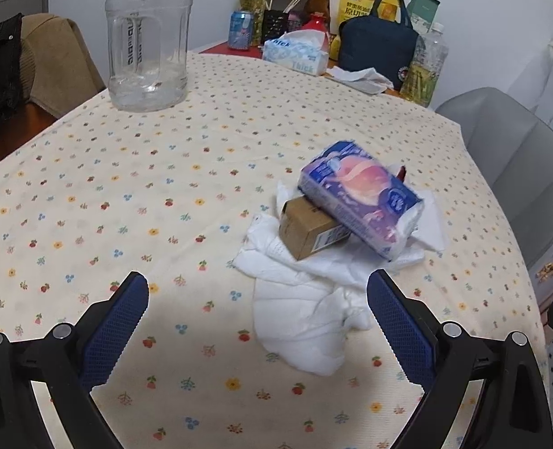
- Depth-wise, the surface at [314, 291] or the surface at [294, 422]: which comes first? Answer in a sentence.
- Of the surface at [294, 422] and the surface at [314, 291], the one nearer the lens is the surface at [294, 422].
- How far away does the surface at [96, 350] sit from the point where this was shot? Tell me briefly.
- The camera depth at the surface at [96, 350] is 0.063 m.
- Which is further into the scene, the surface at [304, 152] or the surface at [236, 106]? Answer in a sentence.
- Comparing how far the surface at [304, 152] and the surface at [236, 106] are from the camera, the farther is the surface at [236, 106].
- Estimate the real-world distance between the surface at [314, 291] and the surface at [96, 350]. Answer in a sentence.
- As the crow flies, the surface at [314, 291] to the surface at [96, 350] is 0.137 m.
